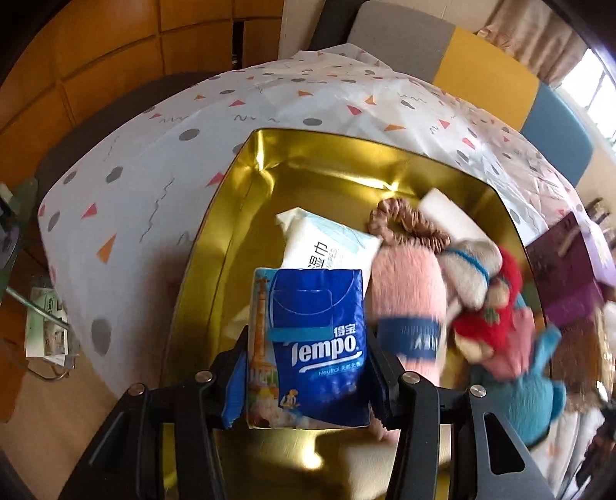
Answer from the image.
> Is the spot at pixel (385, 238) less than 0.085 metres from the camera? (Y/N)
N
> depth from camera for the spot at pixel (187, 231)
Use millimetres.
186 millimetres
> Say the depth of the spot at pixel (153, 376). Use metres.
0.127 metres
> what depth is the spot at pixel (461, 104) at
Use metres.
0.544 metres
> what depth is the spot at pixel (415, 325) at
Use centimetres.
12.0 centimetres
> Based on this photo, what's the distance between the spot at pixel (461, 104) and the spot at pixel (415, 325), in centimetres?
88.8 centimetres
